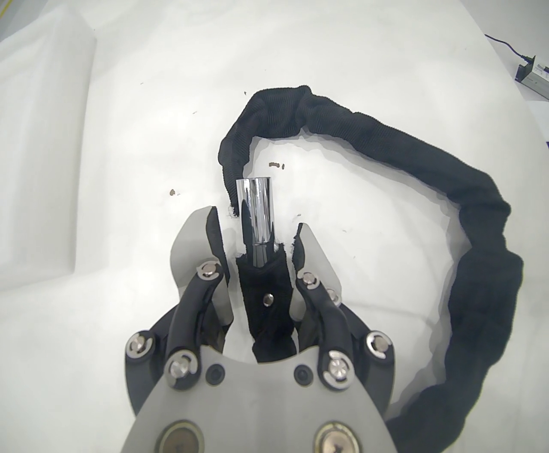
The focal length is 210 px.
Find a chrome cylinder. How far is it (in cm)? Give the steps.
Position in the image: (254, 191)
Edges: (253, 178), (261, 266)
Apparent span = sqrt((261 - 253)**2 + (266 - 178)**2) = 88 px
Actual span ~ 4.7 cm
Depth = focal length * actual span / apparent span = 210 * 4.7 / 88 = 11.2 cm
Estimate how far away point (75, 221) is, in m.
0.165
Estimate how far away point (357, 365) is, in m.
0.068
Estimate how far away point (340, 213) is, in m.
0.137
